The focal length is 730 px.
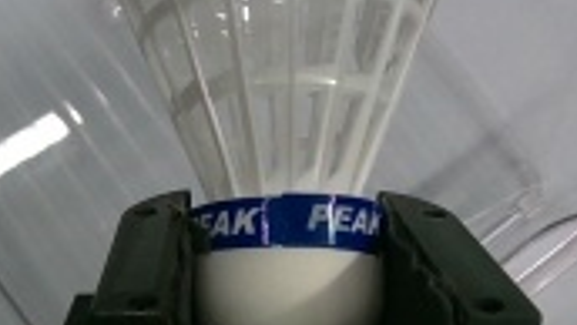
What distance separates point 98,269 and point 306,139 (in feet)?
0.415

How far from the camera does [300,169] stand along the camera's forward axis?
95 mm

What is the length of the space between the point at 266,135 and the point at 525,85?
179 mm

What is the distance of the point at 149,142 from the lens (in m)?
0.218

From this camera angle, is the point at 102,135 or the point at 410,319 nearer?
the point at 410,319

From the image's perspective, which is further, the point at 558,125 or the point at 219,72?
the point at 558,125

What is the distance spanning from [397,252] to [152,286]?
0.032 metres

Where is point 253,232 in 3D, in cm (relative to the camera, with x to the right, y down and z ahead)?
(-0.5, 0.9, 9.3)

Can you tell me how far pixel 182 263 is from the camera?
9.1 cm

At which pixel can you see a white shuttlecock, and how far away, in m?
(283, 82), 0.094 m

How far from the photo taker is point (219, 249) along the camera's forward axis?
95mm

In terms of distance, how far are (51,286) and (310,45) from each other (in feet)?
0.444

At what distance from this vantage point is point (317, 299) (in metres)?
0.092

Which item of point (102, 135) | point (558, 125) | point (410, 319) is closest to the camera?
point (410, 319)

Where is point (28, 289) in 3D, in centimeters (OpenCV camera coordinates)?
(-7.3, 3.6, 19.7)

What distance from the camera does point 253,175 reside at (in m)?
0.096

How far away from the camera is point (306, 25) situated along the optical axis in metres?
0.093

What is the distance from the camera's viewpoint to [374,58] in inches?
3.77
